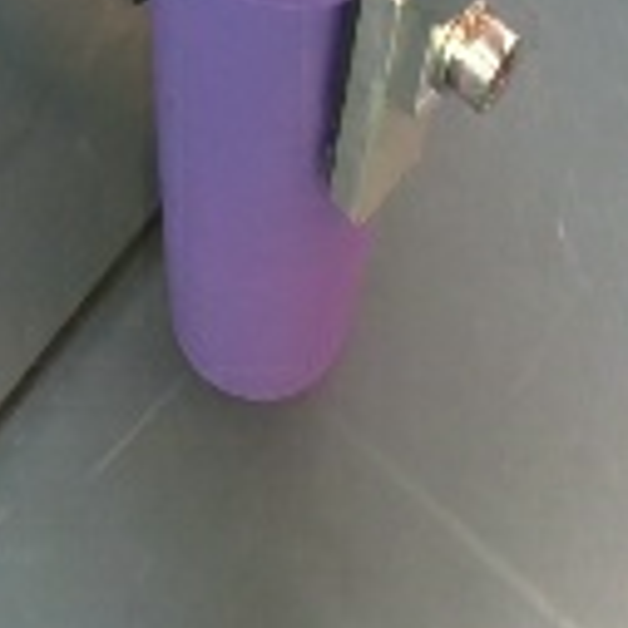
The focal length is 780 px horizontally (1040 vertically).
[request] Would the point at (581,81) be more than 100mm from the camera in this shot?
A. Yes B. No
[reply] A
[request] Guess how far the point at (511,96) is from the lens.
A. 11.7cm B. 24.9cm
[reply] B
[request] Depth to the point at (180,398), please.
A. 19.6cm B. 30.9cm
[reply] A
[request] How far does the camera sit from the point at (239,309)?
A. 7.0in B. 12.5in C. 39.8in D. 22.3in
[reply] A
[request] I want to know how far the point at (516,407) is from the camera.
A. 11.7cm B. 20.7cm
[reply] B
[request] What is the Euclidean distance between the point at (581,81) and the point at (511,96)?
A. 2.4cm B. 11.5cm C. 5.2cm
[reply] A
